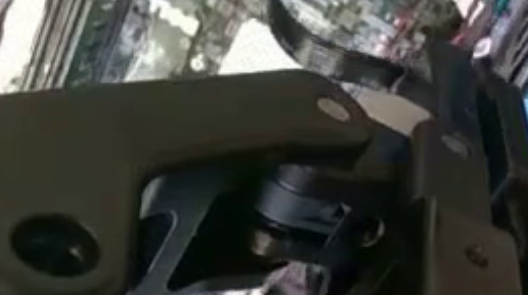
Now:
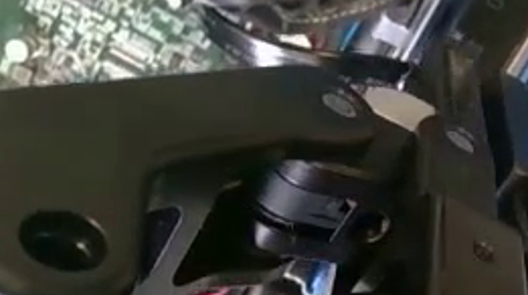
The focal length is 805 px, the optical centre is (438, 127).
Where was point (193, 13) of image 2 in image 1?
out of view
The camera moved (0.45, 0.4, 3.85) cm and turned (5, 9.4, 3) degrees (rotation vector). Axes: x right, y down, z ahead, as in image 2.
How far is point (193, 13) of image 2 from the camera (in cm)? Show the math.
In image 1: out of view, so can't triangulate
Depth by eye: about 30.6 cm
